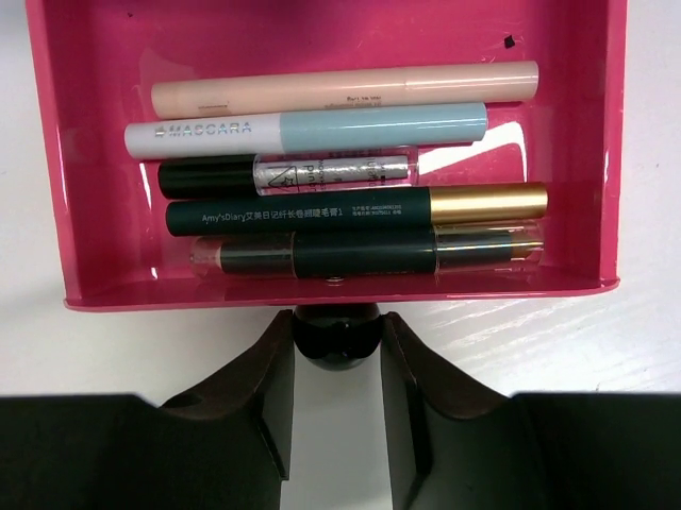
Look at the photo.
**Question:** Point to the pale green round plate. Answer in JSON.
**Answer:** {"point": null}

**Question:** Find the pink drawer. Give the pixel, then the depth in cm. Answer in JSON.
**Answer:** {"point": [85, 159], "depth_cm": 14.1}

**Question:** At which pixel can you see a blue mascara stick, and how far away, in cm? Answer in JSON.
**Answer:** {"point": [309, 132], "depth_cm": 14.4}

